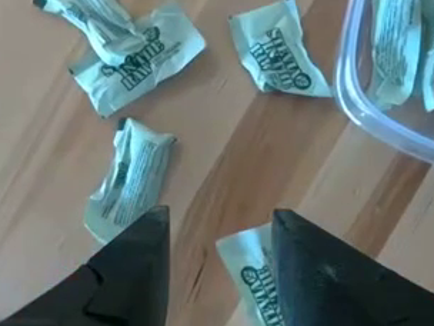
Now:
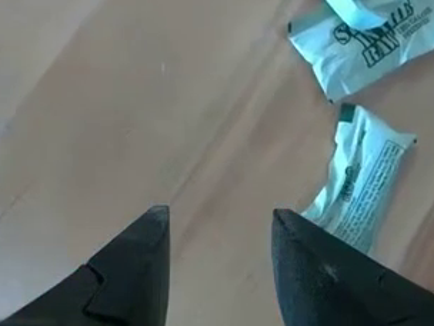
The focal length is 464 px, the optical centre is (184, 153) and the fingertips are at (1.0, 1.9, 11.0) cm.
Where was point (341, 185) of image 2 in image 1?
[116, 176]
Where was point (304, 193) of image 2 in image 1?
[96, 184]
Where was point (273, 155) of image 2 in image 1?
[71, 159]
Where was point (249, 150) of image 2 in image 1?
[53, 158]
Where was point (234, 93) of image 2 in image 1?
[41, 119]
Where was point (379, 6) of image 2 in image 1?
[127, 47]
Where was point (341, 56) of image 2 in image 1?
[105, 85]
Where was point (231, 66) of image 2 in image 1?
[37, 101]
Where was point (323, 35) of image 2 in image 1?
[94, 72]
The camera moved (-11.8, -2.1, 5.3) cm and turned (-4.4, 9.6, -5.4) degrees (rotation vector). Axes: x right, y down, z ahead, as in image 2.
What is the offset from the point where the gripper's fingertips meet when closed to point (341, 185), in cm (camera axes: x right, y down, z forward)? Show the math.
In image 1: (116, 176)
Lens distortion: small
Without the rotation = (116, 176) rotated by (4.4, -9.6, 5.4) degrees = (34, 130)
Parallax in x = 34 - 341 = -307 px
Pixels from centre = 34 - 184 = -150 px
Depth = (focal length * move right - pixels from centre * move ahead) / parallax = (464 * (-11.8) - (-150) * 5.3) / (-307) = (-5475.2 - (-795)) / (-307) = -4680.2 / (-307) = 15.2 cm
Right of the camera = (x - centre x) * depth / focal length = (341 - 184) * 15.2 / 464 = 5.1 cm
Down from the camera = (y - centre y) * depth / focal length = (185 - 153) * 15.2 / 464 = 1.0 cm
From the fingertips = (right, down, depth) - fingertips = (5.1, 1.0, 15.2) - (1.0, 1.9, 11.0) = (4.1, -0.9, 4.2) cm
Would the fingertips close on that exact spot? no
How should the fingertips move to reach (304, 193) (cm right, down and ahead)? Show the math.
In image 1: (96, 184)
Lens distortion: small
Without the rotation = (96, 184) rotated by (4.4, -9.6, 5.4) degrees = (11, 136)
Parallax in x = 11 - 304 = -293 px
Pixels from centre = 11 - 184 = -173 px
Depth = (focal length * move right - pixels from centre * move ahead) / parallax = (464 * (-11.8) - (-173) * 5.3) / (-293) = (-5475.2 - (-916.9)) / (-293) = -4558.3 / (-293) = 15.6 cm
Right of the camera = (x - centre x) * depth / focal length = (304 - 184) * 15.6 / 464 = 4.0 cm
Down from the camera = (y - centre y) * depth / focal length = (193 - 153) * 15.6 / 464 = 1.3 cm
From the fingertips = (right, down, depth) - fingertips = (4.0, 1.3, 15.6) - (1.0, 1.9, 11.0) = (3.0, -0.6, 4.6) cm
Would the fingertips close on that exact spot? no
